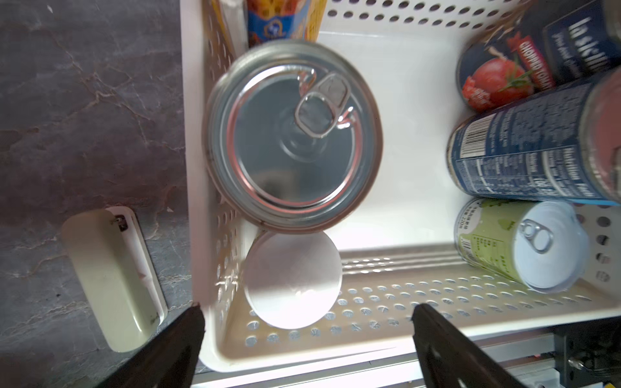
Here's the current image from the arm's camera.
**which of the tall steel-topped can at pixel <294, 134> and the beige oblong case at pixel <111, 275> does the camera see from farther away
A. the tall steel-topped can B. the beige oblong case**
B.

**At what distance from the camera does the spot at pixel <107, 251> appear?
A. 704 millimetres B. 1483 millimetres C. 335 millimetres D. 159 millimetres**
D.

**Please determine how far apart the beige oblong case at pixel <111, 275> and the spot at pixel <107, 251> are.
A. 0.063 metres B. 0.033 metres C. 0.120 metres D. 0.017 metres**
D.

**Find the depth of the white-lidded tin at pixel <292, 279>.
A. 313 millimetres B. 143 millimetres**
B.

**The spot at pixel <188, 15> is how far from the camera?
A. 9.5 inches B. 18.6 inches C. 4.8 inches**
C.

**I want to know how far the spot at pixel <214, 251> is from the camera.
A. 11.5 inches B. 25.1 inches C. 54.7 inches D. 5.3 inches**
D.

